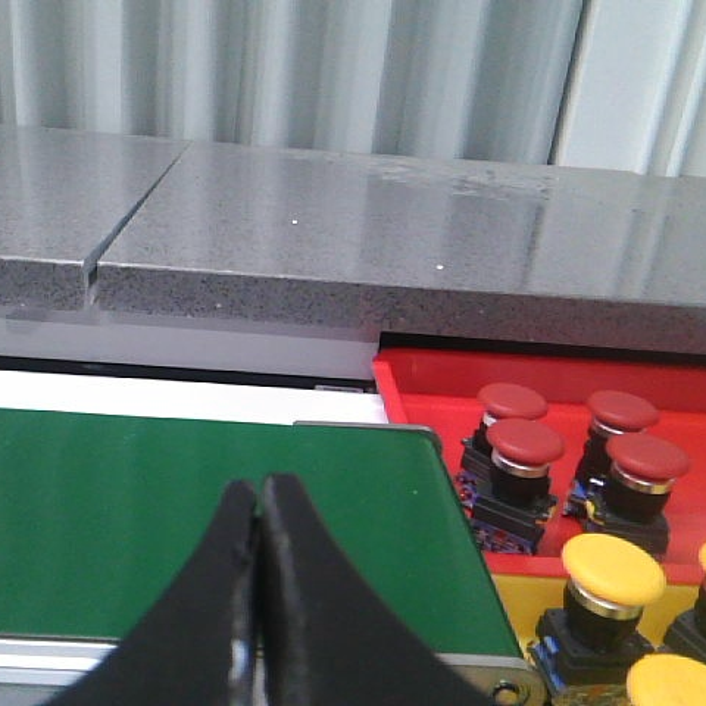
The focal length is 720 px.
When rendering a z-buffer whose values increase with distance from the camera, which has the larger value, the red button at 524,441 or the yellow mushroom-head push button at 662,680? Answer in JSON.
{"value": "the red button"}

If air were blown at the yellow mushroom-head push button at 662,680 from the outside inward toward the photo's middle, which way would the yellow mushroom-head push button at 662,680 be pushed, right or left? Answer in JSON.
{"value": "left"}

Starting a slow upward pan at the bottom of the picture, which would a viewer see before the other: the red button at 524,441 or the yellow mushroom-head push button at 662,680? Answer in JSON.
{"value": "the yellow mushroom-head push button"}

